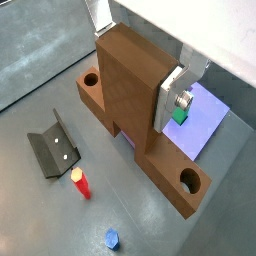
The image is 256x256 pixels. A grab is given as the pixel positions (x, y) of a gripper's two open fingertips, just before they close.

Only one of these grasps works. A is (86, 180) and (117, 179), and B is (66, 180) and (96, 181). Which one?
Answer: B

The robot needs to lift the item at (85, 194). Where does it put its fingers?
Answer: [[71, 191], [89, 173]]

